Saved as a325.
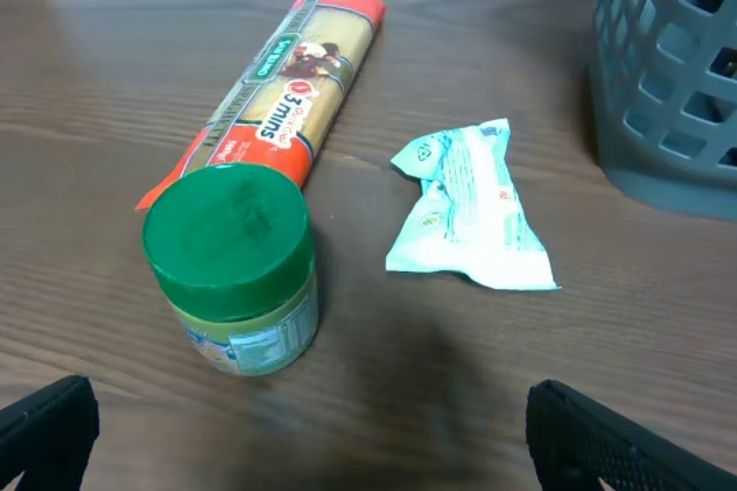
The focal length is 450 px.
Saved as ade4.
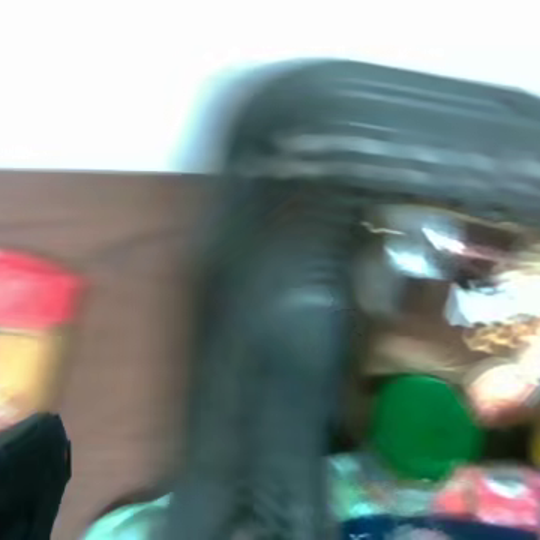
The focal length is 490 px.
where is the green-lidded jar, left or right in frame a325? left
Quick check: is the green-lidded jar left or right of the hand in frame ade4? right
